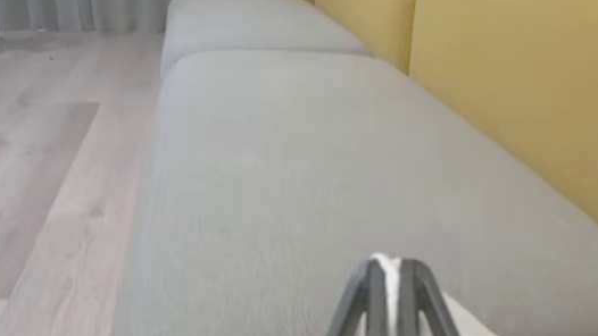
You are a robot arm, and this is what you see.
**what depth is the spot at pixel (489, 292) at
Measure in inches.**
18.9

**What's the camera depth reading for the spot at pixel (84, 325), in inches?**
39.0

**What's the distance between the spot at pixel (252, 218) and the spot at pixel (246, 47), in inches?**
35.9

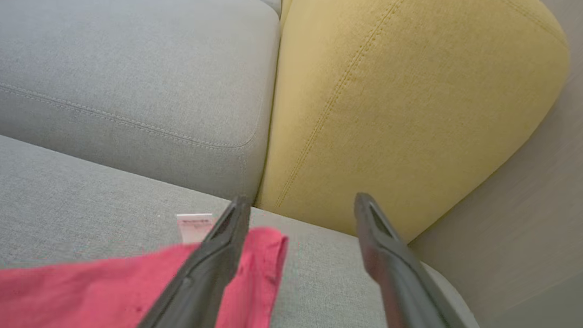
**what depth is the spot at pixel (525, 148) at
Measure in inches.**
14.6

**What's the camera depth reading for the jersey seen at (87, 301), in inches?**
6.4

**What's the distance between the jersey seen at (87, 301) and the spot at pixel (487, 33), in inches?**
16.2

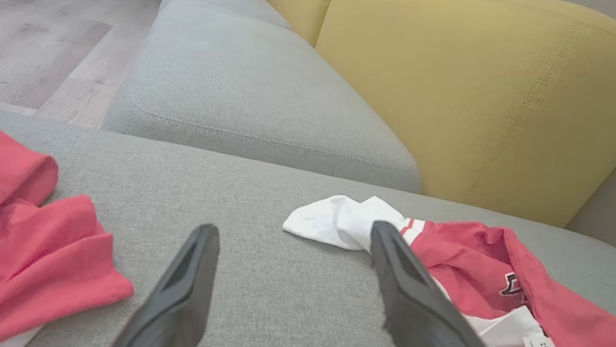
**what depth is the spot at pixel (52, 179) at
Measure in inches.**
10.7

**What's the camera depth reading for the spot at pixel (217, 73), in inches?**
28.0

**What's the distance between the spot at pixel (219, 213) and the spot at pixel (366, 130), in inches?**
19.1

